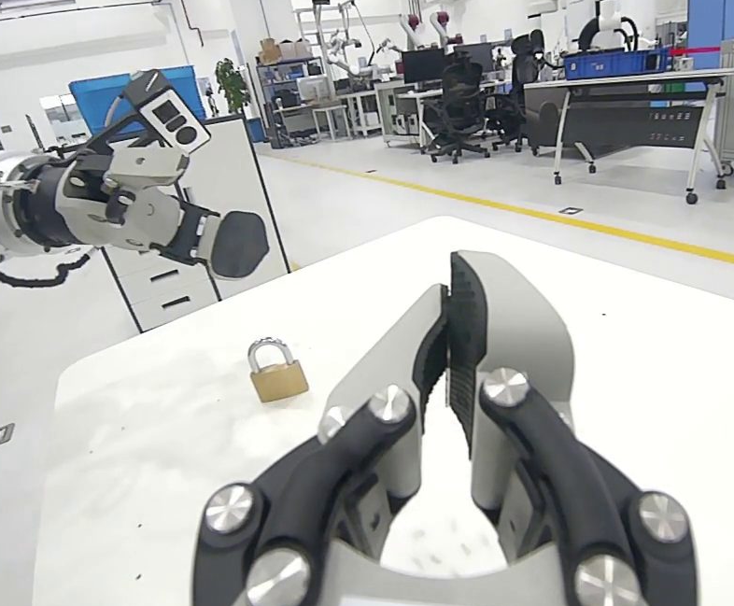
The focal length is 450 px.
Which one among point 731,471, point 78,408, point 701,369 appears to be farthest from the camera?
point 78,408

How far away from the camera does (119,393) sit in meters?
0.53

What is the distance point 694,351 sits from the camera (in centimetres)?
33.6

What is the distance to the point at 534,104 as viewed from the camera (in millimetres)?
3477

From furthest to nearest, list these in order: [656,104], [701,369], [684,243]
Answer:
1. [656,104]
2. [684,243]
3. [701,369]

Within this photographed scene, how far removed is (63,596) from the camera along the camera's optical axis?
0.32 meters

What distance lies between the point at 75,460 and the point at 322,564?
18.88 inches

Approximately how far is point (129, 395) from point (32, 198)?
252mm

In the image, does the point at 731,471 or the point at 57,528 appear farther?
the point at 57,528

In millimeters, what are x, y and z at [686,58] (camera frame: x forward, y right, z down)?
(2337, 1926, -1474)

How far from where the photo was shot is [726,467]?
0.25m

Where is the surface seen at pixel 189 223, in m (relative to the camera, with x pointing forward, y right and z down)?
(0.370, -0.137, -0.063)

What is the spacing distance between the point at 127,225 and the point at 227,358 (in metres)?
0.22

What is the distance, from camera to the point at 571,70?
260.4cm

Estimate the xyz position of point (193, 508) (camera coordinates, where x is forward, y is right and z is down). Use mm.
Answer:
(350, -126, 153)

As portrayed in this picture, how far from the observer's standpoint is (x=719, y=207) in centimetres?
211.9

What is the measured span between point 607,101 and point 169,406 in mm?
3148

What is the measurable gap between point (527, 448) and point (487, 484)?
17 mm

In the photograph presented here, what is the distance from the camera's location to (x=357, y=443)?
0.08 m

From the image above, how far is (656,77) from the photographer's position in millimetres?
2293

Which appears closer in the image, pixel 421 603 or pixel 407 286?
pixel 421 603

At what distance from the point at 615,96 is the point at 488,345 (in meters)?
3.23
